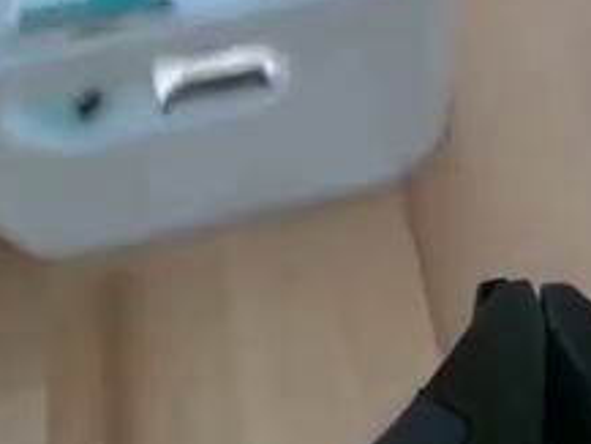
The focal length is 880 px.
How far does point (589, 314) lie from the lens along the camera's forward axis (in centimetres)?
9.1

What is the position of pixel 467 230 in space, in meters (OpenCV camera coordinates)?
(0.044, 0.002, 0.220)

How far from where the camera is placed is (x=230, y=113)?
19.3 centimetres

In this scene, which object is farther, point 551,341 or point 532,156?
point 532,156

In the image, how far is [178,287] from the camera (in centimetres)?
23.0

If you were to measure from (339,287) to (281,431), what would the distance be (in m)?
0.037

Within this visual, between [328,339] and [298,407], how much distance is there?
0.017m

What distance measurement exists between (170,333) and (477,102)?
101 mm

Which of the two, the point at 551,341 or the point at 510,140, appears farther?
the point at 510,140

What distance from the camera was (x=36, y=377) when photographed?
0.226 metres

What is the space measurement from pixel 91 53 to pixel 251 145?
47mm

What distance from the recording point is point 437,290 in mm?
214

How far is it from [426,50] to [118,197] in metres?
0.083

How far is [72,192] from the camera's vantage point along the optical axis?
217mm

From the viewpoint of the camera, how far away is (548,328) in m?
0.088

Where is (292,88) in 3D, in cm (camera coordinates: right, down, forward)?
(0.0, -2.8, 18.8)

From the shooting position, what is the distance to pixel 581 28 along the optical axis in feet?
0.801

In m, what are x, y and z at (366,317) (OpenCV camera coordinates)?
(0.018, 0.023, 0.215)

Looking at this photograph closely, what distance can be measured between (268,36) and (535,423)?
118 millimetres

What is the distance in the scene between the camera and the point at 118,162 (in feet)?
0.675

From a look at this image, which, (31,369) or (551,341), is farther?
(31,369)
